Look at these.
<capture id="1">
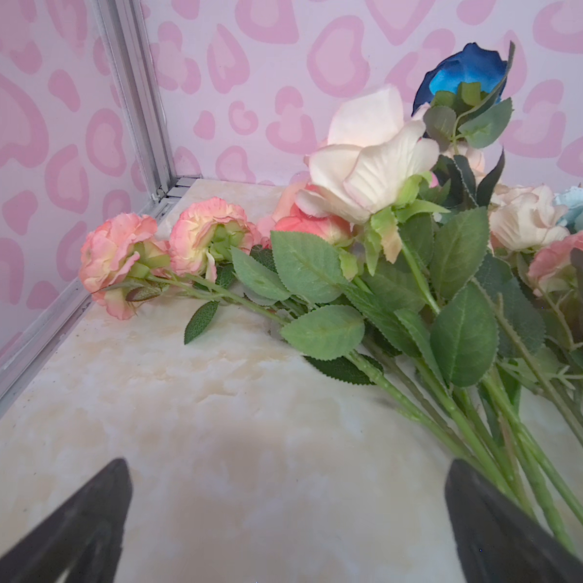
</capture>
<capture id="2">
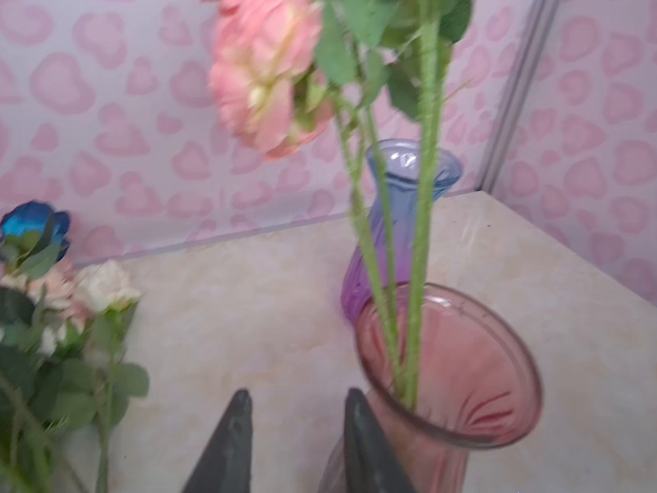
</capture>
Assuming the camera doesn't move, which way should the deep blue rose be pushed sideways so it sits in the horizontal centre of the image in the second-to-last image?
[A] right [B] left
B
